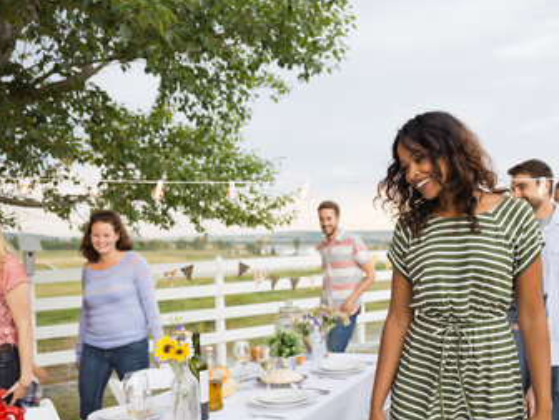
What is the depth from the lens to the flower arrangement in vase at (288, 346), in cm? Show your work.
Edges: (269, 344), (304, 344)
True size parallel to the image plane ≈ 19.0 cm
Size in pixels = 304 − 269 = 35 px
Focal length ≈ 500 px
Distance from the camera = focal length × true size ÷ size in pixels = 500 × 19.0 ÷ 35 = 271.4 cm
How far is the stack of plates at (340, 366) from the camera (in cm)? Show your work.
Edges: (315, 364), (367, 366)
True size parallel to the image plane ≈ 29.9 cm
Size in pixels = √((367 − 315)² + (366 − 364)²) = 52 px
Distance from the camera = focal length × true size ÷ size in pixels = 500 × 29.9 ÷ 52 = 287.5 cm
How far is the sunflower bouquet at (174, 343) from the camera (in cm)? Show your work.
Edges: (153, 344), (191, 344)
True size parallel to the image plane ≈ 14.4 cm
Size in pixels = 191 − 153 = 38 px
Distance from the camera = focal length × true size ÷ size in pixels = 500 × 14.4 ÷ 38 = 189.5 cm
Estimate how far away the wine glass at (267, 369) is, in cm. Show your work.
Edges: (267, 346), (266, 388)
True size parallel to the image plane ≈ 21.4 cm
Size in pixels = √((267 − 266)² + (388 − 346)²) = 42 px
Distance from the camera = focal length × true size ÷ size in pixels = 500 × 21.4 ÷ 42 = 254.8 cm
